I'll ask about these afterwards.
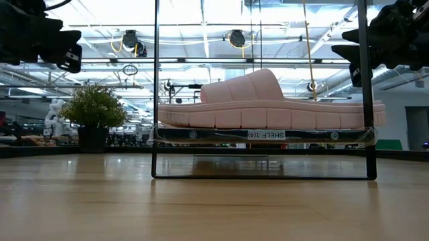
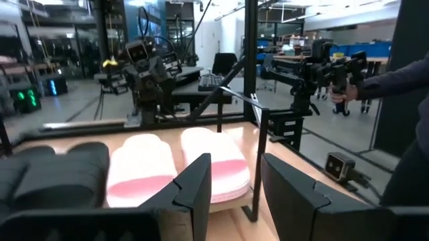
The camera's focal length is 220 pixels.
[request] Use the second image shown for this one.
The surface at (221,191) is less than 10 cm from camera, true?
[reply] no
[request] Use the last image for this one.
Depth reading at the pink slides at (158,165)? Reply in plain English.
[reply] About 32.9 cm from the camera.
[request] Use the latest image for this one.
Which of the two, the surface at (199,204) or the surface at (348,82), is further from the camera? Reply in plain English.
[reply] I think the surface at (348,82).
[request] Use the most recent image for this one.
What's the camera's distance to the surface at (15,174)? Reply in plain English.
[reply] Depth: 29.0 cm.
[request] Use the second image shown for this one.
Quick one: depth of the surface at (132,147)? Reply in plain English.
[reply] I'd say 39.1 cm.
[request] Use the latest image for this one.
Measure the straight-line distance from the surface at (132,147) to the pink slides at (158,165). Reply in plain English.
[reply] ~9.1 cm
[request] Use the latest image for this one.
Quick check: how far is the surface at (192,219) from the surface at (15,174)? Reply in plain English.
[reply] Estimated: 35.2 cm.
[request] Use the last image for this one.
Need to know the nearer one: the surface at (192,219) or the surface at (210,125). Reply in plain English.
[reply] Looks like the surface at (192,219).
